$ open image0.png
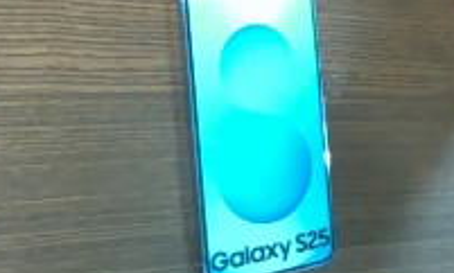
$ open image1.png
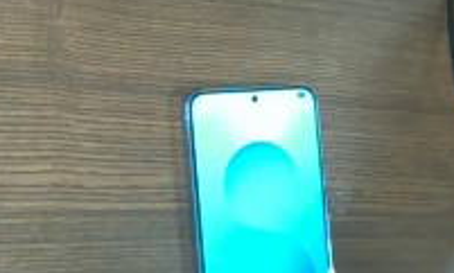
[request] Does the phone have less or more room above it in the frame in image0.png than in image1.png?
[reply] less
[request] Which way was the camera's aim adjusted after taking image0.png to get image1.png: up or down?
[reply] up
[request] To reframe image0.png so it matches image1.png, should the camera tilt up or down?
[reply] up
